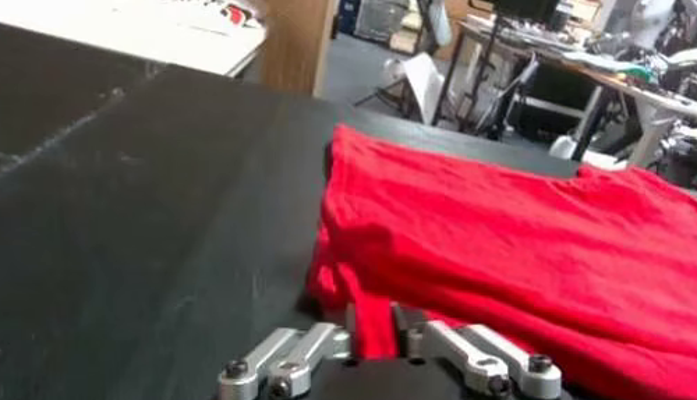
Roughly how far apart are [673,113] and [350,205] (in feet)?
5.210

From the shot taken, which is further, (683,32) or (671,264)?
(683,32)

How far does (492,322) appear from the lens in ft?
0.816

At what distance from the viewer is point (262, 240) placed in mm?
296

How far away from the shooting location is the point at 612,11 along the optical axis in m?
6.237

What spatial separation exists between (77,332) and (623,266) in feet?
1.273

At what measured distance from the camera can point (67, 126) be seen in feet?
1.209

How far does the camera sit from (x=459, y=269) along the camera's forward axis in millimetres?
263

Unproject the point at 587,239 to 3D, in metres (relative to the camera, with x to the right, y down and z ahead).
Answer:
(0.207, 0.034, 0.391)

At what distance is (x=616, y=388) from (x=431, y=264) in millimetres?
116

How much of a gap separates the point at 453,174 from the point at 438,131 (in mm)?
159

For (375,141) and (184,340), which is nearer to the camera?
(184,340)

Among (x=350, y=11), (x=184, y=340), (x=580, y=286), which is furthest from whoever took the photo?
(x=350, y=11)

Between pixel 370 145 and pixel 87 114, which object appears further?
pixel 370 145

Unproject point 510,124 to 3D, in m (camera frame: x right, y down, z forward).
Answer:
(1.400, -0.646, 3.926)

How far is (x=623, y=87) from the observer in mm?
1622

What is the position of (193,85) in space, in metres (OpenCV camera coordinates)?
(-0.175, -0.129, 0.521)

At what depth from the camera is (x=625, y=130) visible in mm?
2839

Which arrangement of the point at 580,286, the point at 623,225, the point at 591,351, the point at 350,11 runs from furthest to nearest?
the point at 350,11 > the point at 623,225 > the point at 580,286 > the point at 591,351

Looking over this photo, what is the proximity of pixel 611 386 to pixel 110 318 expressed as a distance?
0.832ft

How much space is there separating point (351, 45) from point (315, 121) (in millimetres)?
5236

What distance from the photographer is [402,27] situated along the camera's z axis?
18.449 feet

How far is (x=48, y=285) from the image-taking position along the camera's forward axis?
8.67 inches
